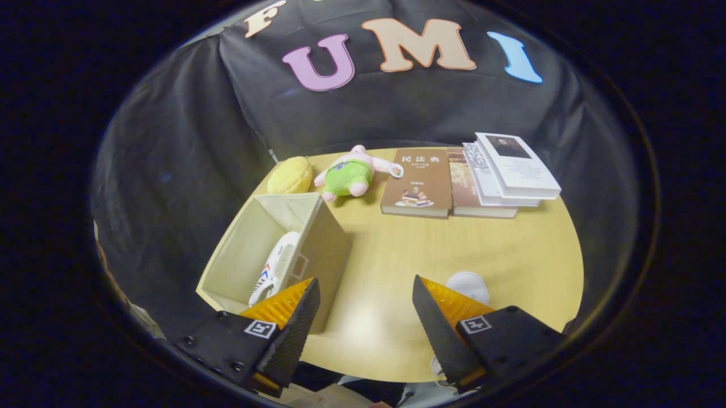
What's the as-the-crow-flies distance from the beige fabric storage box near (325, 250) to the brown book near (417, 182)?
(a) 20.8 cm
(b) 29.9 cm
(b)
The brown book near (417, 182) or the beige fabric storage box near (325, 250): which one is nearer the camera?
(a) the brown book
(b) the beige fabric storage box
(b)
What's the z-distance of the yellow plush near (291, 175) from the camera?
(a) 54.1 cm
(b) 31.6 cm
(a)
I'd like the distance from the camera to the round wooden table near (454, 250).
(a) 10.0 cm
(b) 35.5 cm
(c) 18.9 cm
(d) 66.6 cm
(b)
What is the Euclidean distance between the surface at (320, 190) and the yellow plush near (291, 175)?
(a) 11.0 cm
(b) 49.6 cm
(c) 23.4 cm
(a)
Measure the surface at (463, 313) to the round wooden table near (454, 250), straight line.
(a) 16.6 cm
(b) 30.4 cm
(b)
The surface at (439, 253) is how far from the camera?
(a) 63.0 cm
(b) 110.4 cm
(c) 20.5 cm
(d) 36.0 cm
(d)
